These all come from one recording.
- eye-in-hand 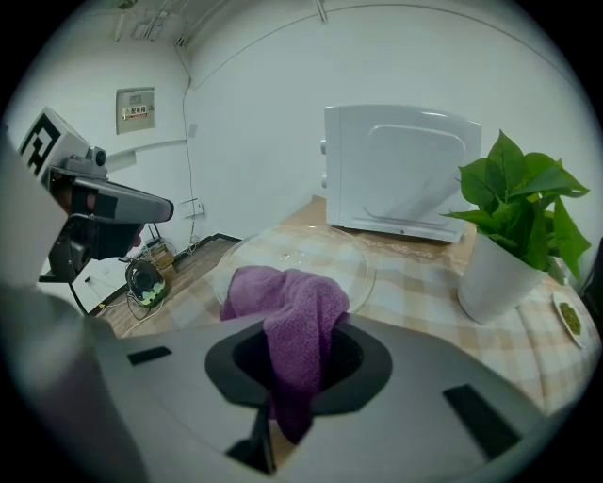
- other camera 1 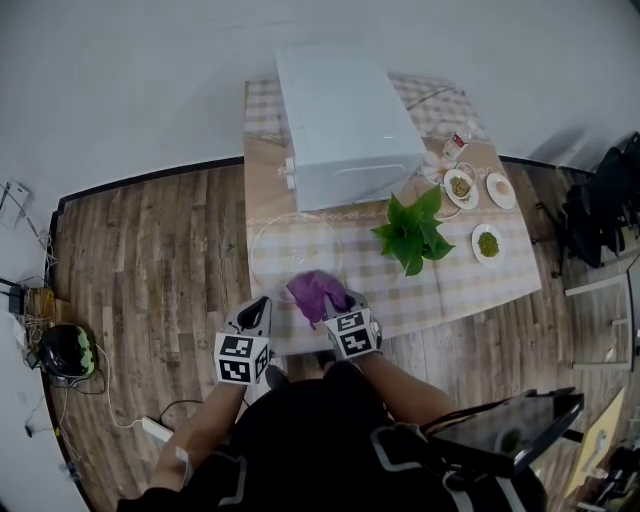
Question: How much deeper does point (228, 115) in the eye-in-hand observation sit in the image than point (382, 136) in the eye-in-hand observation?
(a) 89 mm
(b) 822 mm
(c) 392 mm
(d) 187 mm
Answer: b

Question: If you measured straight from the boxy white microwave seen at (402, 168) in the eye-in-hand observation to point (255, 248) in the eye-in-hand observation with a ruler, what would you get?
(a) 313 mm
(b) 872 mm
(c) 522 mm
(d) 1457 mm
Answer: a

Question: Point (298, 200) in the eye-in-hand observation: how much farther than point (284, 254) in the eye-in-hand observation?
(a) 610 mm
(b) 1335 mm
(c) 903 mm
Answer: c

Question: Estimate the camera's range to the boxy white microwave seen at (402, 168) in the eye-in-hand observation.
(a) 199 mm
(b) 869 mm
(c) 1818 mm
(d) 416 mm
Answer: a

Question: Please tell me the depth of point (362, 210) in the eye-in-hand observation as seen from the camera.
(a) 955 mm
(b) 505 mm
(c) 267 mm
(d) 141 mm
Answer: c

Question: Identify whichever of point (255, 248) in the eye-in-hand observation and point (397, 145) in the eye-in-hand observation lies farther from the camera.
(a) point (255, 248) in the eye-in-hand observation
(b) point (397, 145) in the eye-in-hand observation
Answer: a

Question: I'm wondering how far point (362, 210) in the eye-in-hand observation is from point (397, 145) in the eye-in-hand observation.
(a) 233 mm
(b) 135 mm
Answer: b

